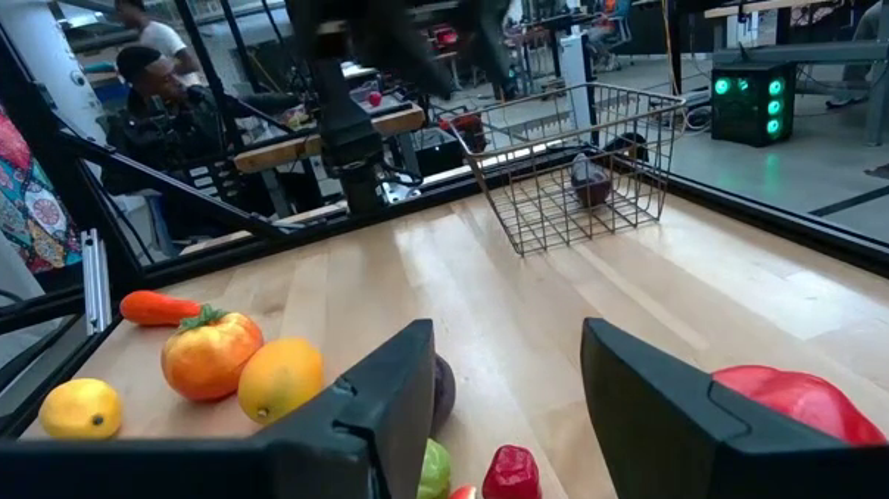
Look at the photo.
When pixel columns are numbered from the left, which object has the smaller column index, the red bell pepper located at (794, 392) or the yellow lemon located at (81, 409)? The yellow lemon.
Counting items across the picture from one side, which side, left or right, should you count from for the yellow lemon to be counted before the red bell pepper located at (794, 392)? Left.
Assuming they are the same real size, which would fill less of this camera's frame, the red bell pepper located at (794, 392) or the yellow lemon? The yellow lemon.
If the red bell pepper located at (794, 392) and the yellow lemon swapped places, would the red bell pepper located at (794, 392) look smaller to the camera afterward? Yes.
